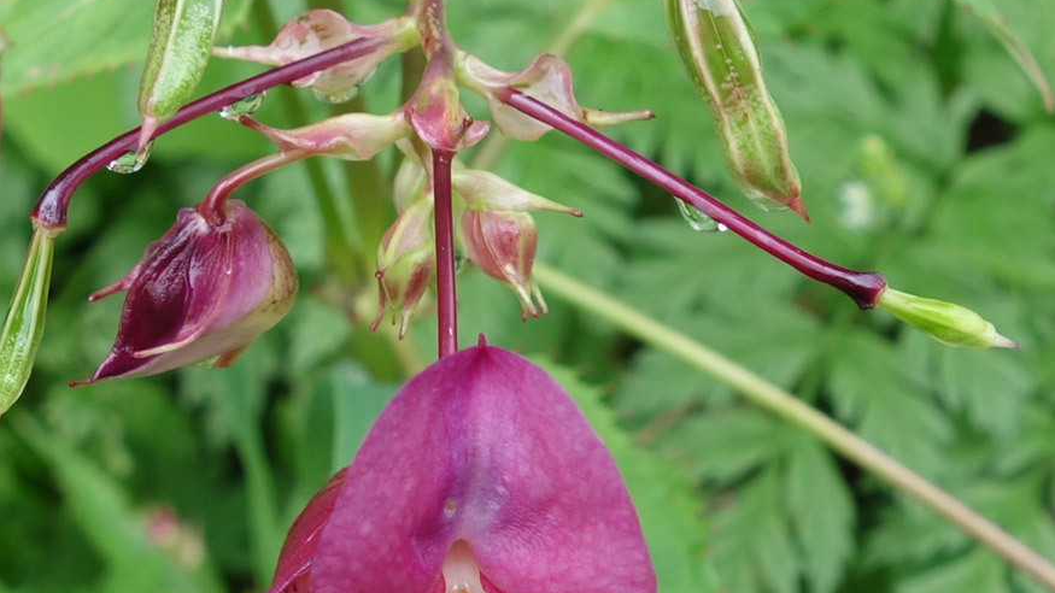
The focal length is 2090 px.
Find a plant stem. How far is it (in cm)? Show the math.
Pixel: (707, 203)
Endpoints: (499, 90), (878, 297)
Apparent size = √((878 - 499)² + (297 - 90)²) = 432 px
Real size ≈ 2.0 cm
Distance from the camera = focal length · real size / apparent size = 2090 · 2.0 / 432 = 9.7 cm
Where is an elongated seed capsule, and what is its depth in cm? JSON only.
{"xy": [721, 51], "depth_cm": 9.9}
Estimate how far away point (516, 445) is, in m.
0.098
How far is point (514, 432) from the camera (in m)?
0.098
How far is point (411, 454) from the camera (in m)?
0.096
